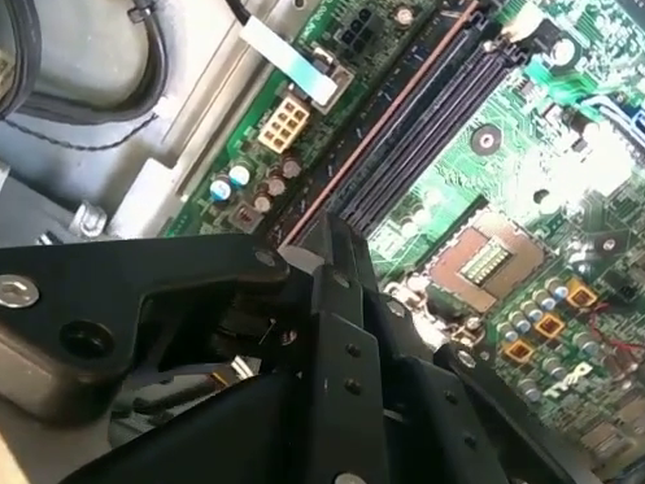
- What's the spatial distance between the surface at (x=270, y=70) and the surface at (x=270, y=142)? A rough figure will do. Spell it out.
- Three centimetres
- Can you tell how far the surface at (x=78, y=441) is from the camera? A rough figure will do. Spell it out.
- Six centimetres
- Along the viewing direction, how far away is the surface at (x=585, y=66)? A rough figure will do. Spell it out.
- Nineteen centimetres
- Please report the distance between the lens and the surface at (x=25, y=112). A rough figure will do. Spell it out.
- Twenty centimetres
